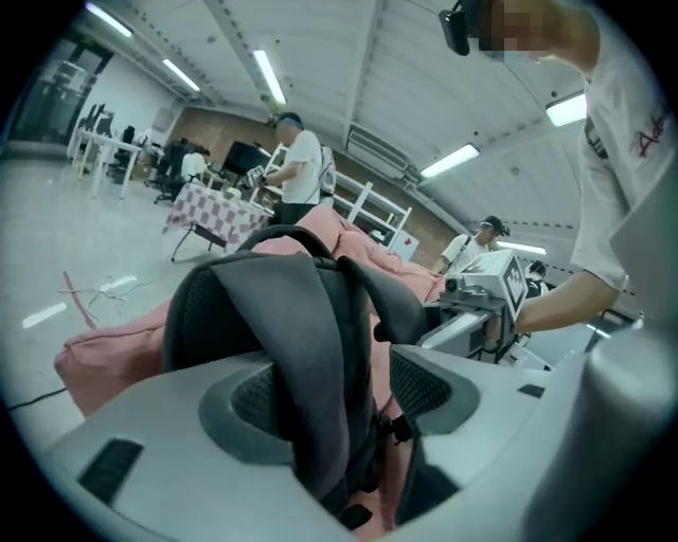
Query: For my depth test, please say which of pixel (301, 155) and pixel (422, 209) is the farther object.
Result: pixel (422, 209)
Query: How much distance separates the camera from pixel (356, 194) (millimetres)? Number only.
Result: 3530
Query: whether pixel (386, 223) is farther from the viewer than pixel (370, 242)
(yes/no)
Result: Yes.
Query: What's the as-the-crow-flies distance from pixel (480, 324) to pixel (422, 209) (millimetres)? Number only.
Result: 4469
Query: dist pixel (450, 283) to pixel (301, 155) (millimetres)? Number only.
Result: 1343
Query: Please compare pixel (450, 283) and pixel (480, 324) and say which is nearer to the camera.
Result: pixel (480, 324)
